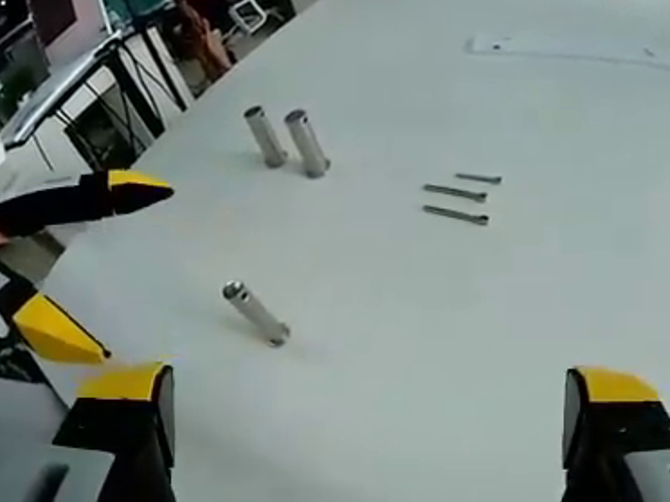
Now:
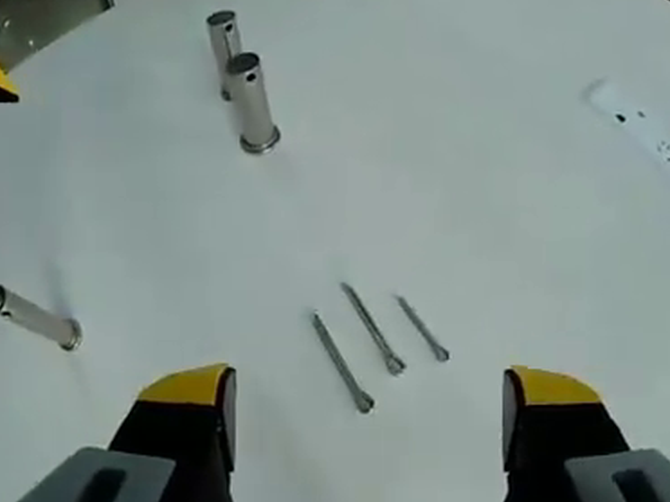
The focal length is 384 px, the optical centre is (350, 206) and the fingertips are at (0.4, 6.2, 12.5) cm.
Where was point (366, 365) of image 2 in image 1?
[466, 205]
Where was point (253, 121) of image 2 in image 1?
[311, 157]
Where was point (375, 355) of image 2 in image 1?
[466, 200]
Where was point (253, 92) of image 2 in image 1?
[307, 134]
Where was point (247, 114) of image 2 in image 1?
[306, 153]
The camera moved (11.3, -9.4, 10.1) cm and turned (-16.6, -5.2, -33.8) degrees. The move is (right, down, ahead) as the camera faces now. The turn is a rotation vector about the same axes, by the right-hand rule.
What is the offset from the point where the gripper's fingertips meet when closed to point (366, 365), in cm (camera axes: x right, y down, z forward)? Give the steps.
Same point in image 1: (466, 205)
Lens distortion: small
Corrected for the turn = (466, 205) rotated by (16.6, 5.2, 33.8) degrees = (518, 175)
Shift in y = 175 - 365 = -190 px
Pixels from centre = 175 - 206 = -31 px
Depth = (focal length · move down - pixels from centre · move ahead) / shift = (384 · (-9.4) - (-31) · 10.1) / (-190) = (-3609.6 - (-313.1)) / (-190) = -3296.5 / (-190) = 17.4 cm
Right of the camera ≈ 0.8 cm
Down from the camera ≈ 7.7 cm
From the fingertips = (right, down, depth) - fingertips = (0.8, 7.7, 17.4) - (0.4, 6.2, 12.5) = (0.4, 1.5, 4.9) cm
Between the fingers? no
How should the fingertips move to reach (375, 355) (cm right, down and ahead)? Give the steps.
Same point in image 1: (466, 200)
Lens distortion: small
Corrected for the turn = (466, 200) rotated by (16.6, 5.2, 33.8) degrees = (522, 171)
Shift in y = 171 - 355 = -184 px
Pixels from centre = 171 - 206 = -35 px
Depth = (focal length · move down - pixels from centre · move ahead) / shift = (384 · (-9.4) - (-35) · 10.1) / (-184) = (-3609.6 - (-353.5)) / (-184) = -3256.1 / (-184) = 17.7 cm
Right of the camera ≈ 1.2 cm
Down from the camera ≈ 7.3 cm
From the fingertips = (right, down, depth) - fingertips = (1.2, 7.3, 17.7) - (0.4, 6.2, 12.5) = (0.8, 1.1, 5.2) cm
Between the fingers? no
